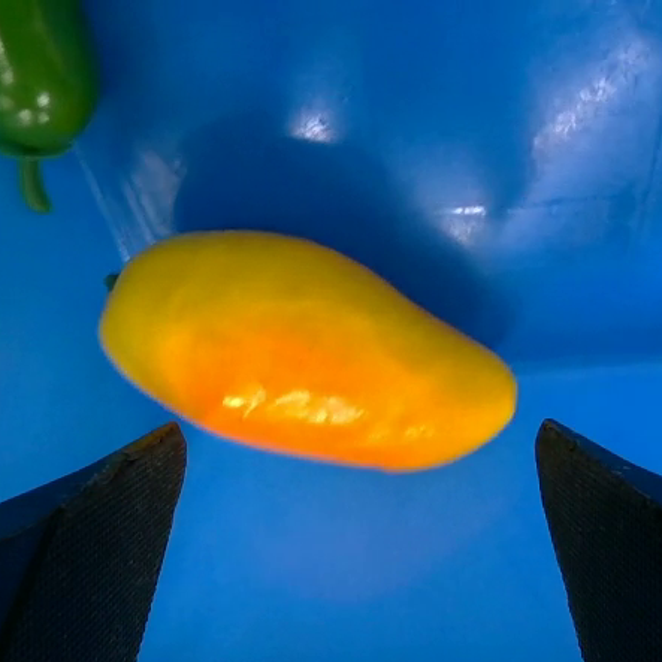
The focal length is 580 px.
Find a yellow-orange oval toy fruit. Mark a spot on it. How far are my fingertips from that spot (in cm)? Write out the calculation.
Where the fingertips would meet: at (354, 425), depth: about 14.9 cm
Yellow-orange oval toy fruit: at (265, 336), depth: about 13.6 cm
Ahead = object depth - fingertip depth = 13.6 - 14.9 = -1.3 cm
Right of the fingertips: about -2.1 cm
Down from the fingertips: about -2.2 cm
Distance = sqrt(ahead^2 + right^2 + down^2) = sqrt((-1.3)^2 + (-2.1)^2 + (-2.2)^2) = 3.3 cm
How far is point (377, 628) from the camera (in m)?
0.163
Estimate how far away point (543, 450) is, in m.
0.144
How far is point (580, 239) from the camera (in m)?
0.173
